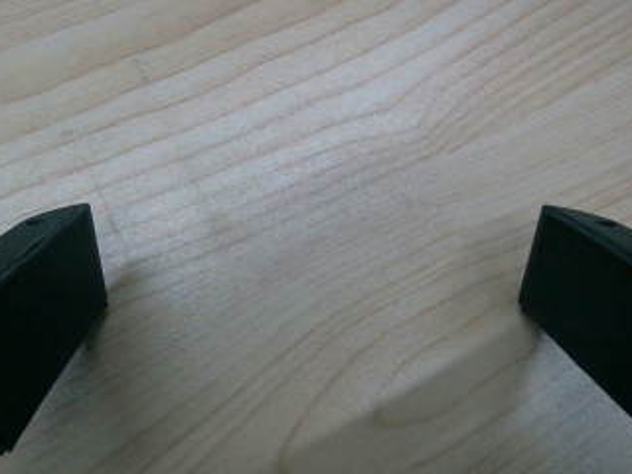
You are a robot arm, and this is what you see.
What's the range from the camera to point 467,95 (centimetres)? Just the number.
12.3
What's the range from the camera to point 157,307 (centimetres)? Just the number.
9.3
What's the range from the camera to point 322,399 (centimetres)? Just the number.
9.0
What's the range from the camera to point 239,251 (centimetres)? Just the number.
10.0
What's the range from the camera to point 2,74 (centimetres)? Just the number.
11.1
